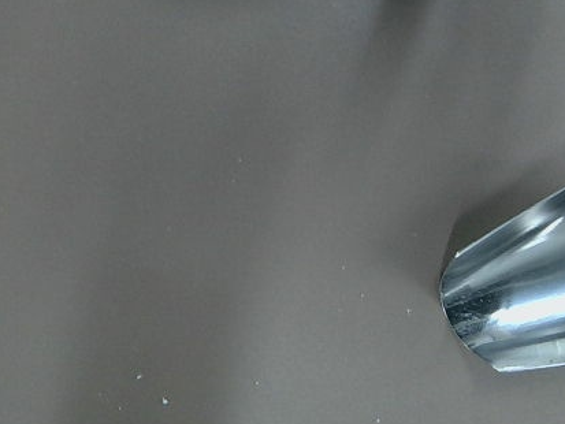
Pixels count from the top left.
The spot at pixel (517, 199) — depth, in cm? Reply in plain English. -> The spot at pixel (517, 199) appears at a camera distance of 34.3 centimeters.
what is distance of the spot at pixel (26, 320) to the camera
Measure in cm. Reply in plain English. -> The distance from the camera to the spot at pixel (26, 320) is 35.1 centimeters.
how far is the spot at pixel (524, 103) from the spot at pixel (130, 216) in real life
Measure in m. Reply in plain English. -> A straight line from the spot at pixel (130, 216) to the spot at pixel (524, 103) would be 0.225 meters long.
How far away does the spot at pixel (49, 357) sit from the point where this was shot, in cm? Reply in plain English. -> The distance from the camera to the spot at pixel (49, 357) is 35.0 centimeters.
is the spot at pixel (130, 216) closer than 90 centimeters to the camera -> yes
